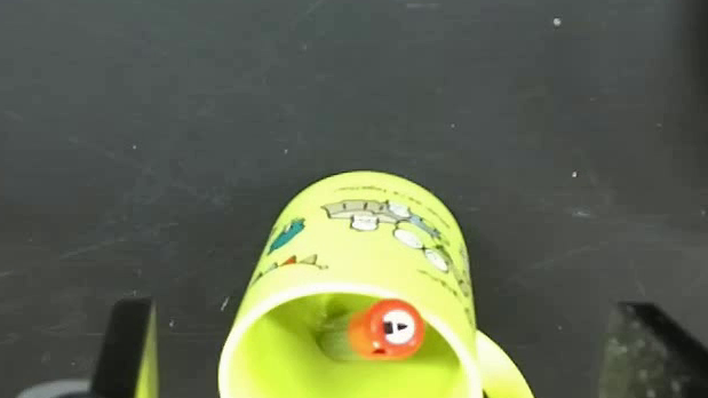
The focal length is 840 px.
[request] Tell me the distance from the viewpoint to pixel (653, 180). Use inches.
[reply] 13.4 inches.
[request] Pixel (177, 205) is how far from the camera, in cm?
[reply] 36.0 centimetres.
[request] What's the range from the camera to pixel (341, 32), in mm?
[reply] 325 millimetres.
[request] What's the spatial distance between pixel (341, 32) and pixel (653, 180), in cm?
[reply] 13.1 centimetres.
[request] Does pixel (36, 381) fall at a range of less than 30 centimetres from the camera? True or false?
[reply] False.
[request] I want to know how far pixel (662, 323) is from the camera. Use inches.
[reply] 6.0 inches.
